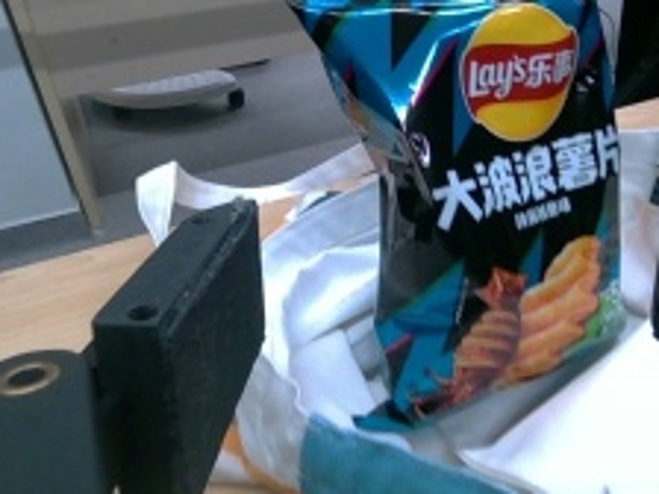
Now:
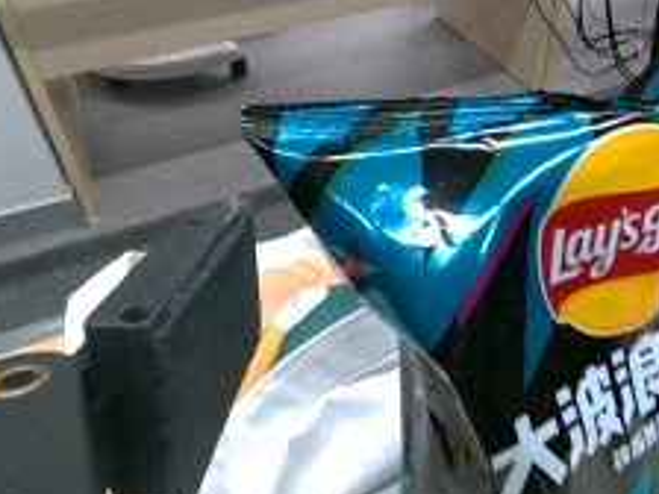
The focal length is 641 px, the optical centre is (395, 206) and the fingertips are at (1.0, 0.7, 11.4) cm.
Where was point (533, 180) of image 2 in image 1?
[456, 32]
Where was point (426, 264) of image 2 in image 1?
[391, 71]
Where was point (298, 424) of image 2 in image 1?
[305, 265]
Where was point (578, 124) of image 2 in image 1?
[484, 3]
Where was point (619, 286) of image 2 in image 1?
[516, 107]
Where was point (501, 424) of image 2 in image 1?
[438, 170]
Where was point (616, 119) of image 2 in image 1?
[507, 1]
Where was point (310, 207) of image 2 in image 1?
[321, 38]
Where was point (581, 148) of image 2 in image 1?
[484, 15]
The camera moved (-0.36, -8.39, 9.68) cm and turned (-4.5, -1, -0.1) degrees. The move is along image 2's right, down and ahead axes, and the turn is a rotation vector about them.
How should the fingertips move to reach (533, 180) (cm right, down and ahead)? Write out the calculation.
Same point in image 1: (456, 32)
Lens distortion: small
Without the rotation = (456, 32) rotated by (4.5, 1, 0.1) degrees = (469, -24)
Parallax in y = -24 − 180 = -204 px
Pixels from centre = -24 − 206 = -230 px
Depth = (focal length × move down − pixels from centre × move ahead) / parallax = (641 × (-8.39) − (-230) × 9.68) / (-204) = (-5377.99 − (-2226.4)) / (-204) = -3151.59 / (-204) = 15.4 cm
Right of the camera = (x − centre x) × depth / focal length = (533 − 395) × 15.4 / 641 = 3.3 cm
Down from the camera = (y − centre y) × depth / focal length = (180 − 206) × 15.4 / 641 = -0.6 cm
Offset = (right, down, depth) − fingertips = (3.3, -0.6, 15.4) − (1.0, 0.7, 11.4) = (2.3, -1.3, 4.0) cm
Between the fingers? no
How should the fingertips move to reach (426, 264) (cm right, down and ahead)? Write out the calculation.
Same point in image 1: (391, 71)
Lens distortion: small
Without the rotation = (391, 71) rotated by (4.5, 1, 0.1) degrees = (403, 17)
Parallax in y = 17 − 264 = -247 px
Pixels from centre = 17 − 206 = -189 px
Depth = (focal length × move down − pixels from centre × move ahead) / parallax = (641 × (-8.39) − (-189) × 9.68) / (-247) = (-5377.99 − (-1829.52)) / (-247) = -3548.47 / (-247) = 14.4 cm
Right of the camera = (x − centre x) × depth / focal length = (426 − 395) × 14.4 / 641 = 0.7 cm
Down from the camera = (y − centre y) × depth / focal length = (264 − 206) × 14.4 / 641 = 1.3 cm
Offset = (right, down, depth) − fingertips = (0.7, 1.3, 14.4) − (1.0, 0.7, 11.4) = (-0.3, 0.6, 3.0) cm
Between the fingers? no
